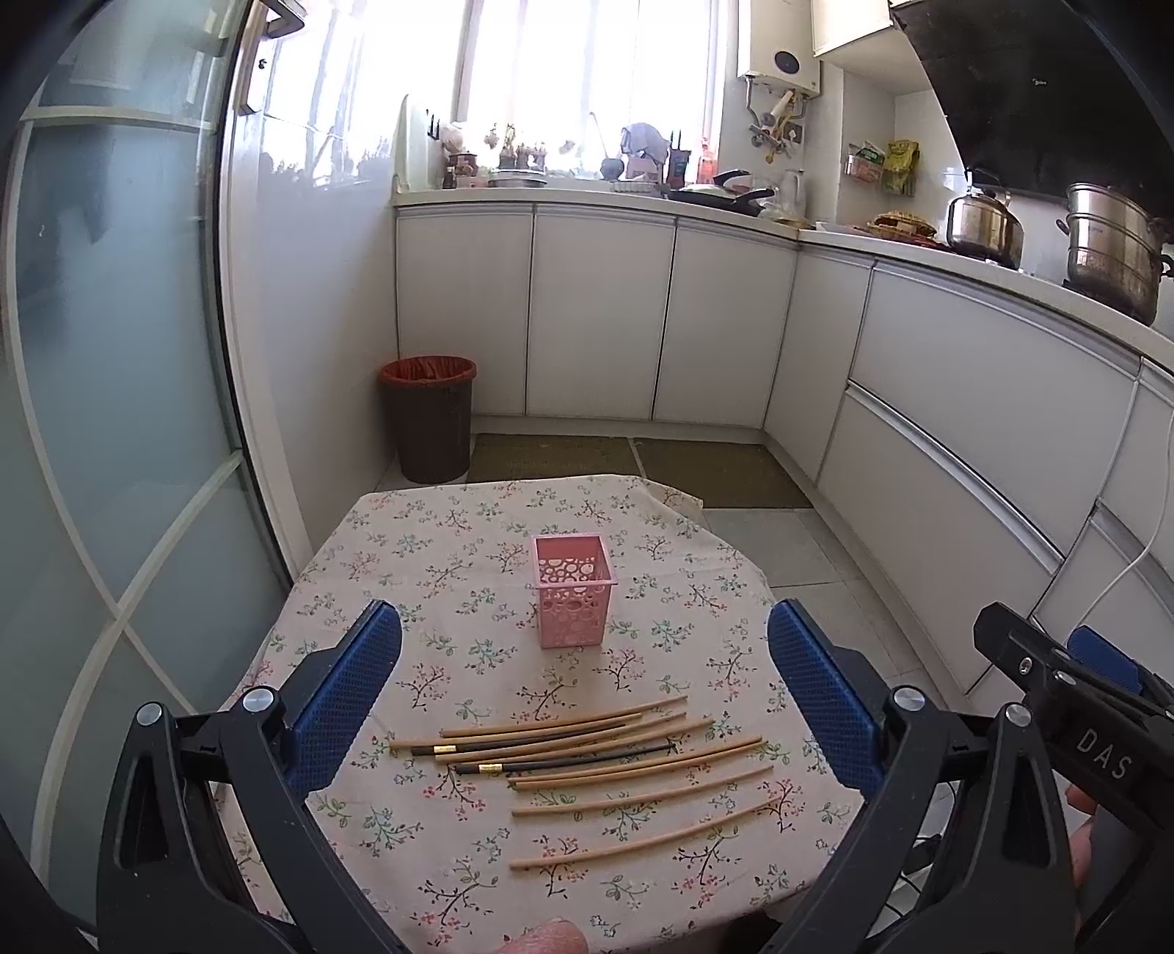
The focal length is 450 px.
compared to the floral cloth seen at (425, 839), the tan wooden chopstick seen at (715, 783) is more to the right in this shot.
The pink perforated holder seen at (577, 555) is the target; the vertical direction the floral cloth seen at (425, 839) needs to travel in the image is up.
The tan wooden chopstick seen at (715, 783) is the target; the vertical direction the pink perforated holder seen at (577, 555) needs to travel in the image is down.
